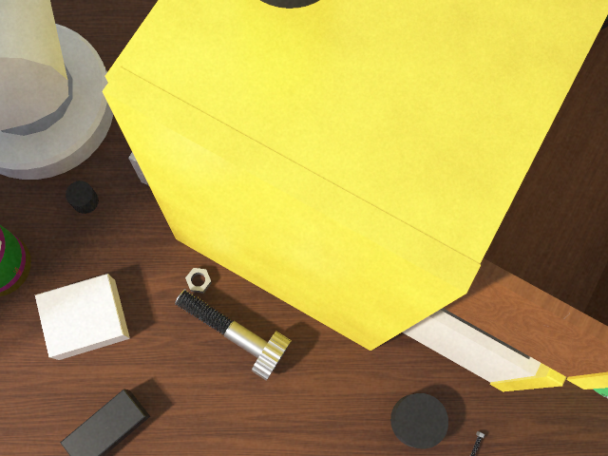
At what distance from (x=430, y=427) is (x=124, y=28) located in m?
0.455

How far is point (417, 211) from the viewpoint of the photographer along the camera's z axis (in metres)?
0.335

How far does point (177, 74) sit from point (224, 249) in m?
0.222

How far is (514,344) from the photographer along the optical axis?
0.458 meters

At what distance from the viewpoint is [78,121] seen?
617 millimetres

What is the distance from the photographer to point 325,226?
34.9 cm

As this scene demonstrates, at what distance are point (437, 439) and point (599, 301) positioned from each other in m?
0.193

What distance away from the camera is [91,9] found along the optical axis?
68.3 centimetres

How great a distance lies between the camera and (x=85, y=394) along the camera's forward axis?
0.594m

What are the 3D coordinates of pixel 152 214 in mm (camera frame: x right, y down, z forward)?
(-135, -12, 636)

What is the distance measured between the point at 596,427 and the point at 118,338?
1.330 ft

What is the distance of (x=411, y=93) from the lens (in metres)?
0.350

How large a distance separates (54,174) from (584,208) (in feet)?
1.429

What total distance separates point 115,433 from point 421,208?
1.142ft

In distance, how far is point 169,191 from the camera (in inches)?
18.32

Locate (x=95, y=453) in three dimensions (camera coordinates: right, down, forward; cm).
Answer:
(-16.3, 17.6, 55.7)

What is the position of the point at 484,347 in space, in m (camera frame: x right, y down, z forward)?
(0.125, 0.083, 0.505)

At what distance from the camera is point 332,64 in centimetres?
35.2
